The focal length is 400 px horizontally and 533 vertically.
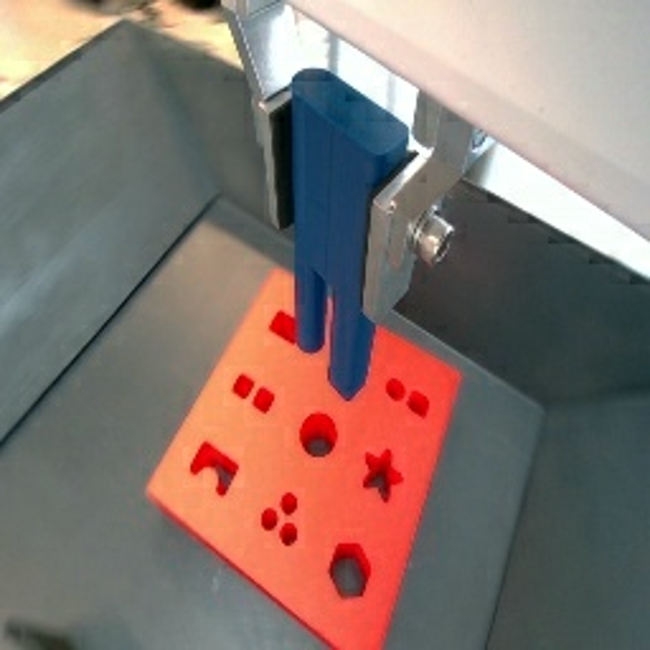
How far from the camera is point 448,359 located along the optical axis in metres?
0.481

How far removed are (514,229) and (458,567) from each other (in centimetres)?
25.5

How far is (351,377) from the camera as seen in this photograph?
16.8cm

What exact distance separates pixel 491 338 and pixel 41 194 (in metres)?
0.541

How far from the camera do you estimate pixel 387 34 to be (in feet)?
0.259

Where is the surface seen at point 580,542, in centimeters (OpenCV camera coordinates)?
(23.1, 14.4, 34.5)

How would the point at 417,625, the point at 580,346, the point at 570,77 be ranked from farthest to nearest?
the point at 580,346 > the point at 417,625 > the point at 570,77

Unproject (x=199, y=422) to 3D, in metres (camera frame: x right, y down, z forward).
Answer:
(-0.117, 0.073, 0.391)

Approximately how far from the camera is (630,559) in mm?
313

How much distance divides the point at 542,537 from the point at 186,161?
1.820ft

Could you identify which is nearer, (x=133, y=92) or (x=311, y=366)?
(x=311, y=366)

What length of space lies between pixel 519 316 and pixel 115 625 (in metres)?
0.462

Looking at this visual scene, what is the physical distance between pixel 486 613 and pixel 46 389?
503 millimetres

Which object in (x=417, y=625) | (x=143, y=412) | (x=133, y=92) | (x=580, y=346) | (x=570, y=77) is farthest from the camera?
(x=133, y=92)

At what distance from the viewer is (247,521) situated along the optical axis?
1.150 ft

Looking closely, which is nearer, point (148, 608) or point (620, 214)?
point (620, 214)

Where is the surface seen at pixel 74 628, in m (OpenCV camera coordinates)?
(-0.221, 0.208, 0.358)

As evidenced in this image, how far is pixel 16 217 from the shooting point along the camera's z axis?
0.447 metres

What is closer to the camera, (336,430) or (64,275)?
(336,430)

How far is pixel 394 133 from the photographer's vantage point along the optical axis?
0.110 metres

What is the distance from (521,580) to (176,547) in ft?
1.078

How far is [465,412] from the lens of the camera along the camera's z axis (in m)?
0.451

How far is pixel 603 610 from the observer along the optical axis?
1.005 ft
